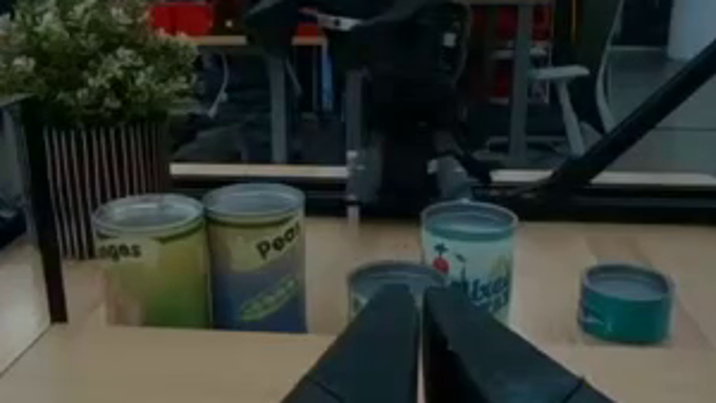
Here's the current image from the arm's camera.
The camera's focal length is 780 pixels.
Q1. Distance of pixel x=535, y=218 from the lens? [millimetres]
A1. 764 millimeters.

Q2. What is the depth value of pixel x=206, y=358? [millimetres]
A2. 412 millimeters.

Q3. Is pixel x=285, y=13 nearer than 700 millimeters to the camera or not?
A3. Yep.

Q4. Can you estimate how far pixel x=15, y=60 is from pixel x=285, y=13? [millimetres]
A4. 231 millimeters.

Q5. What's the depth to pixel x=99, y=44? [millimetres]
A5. 627 millimeters.

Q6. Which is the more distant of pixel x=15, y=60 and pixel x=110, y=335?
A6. Pixel x=15, y=60.

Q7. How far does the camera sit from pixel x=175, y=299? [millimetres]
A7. 481 millimeters.

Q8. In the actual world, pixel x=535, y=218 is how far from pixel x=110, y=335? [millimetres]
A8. 461 millimeters.

